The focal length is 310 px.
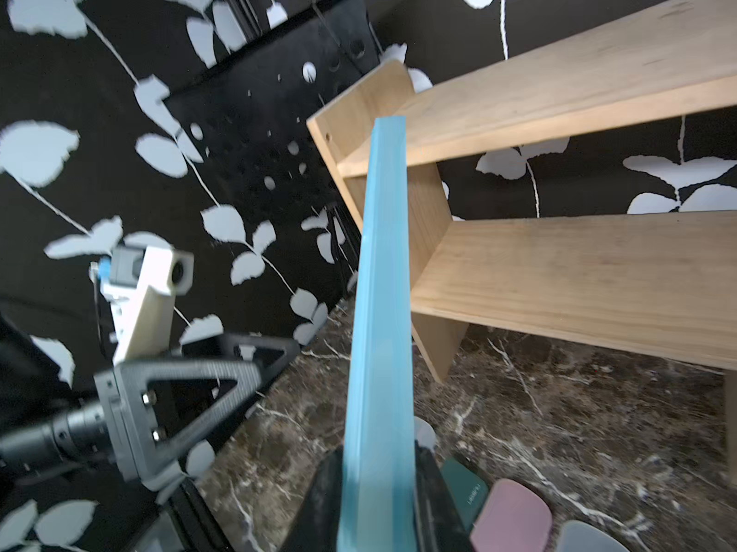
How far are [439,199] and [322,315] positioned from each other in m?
0.541

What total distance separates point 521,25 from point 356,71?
0.239 m

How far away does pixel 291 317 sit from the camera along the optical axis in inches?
34.27

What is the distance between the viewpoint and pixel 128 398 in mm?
178

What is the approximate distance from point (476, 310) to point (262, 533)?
52.0cm

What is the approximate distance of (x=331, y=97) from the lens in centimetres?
51.7

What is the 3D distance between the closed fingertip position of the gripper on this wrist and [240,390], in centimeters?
13.0

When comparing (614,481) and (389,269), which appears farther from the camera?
(614,481)

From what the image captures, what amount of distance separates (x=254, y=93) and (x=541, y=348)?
0.656 meters

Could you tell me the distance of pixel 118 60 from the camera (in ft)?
1.829

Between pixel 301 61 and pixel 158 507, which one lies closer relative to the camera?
pixel 301 61

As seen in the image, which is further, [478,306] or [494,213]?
[494,213]

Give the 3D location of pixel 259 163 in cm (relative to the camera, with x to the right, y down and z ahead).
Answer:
(-21.5, -20.5, 62.0)

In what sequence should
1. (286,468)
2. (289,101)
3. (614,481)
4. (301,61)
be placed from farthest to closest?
(286,468) → (289,101) → (301,61) → (614,481)

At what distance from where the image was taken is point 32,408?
21.0 centimetres

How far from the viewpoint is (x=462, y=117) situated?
0.292 metres

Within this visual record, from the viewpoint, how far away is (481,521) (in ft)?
1.332

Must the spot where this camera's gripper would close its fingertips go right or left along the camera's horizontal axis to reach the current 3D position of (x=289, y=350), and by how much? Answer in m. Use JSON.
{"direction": "left", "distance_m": 0.077}

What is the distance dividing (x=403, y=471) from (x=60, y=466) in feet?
0.888

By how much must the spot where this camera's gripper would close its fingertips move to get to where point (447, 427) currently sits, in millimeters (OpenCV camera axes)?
(135, 193, 436)

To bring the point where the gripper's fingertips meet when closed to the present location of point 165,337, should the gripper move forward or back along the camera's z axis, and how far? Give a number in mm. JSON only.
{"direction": "forward", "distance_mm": 157}

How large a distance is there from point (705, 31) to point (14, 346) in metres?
0.505

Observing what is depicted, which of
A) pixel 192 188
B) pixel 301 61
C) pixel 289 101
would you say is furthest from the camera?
pixel 192 188

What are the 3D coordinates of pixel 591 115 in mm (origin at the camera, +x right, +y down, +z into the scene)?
(145, -97, 201)

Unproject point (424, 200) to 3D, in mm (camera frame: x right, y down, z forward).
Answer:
(90, -112, 500)

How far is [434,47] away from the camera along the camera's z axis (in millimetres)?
516

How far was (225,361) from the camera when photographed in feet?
0.645
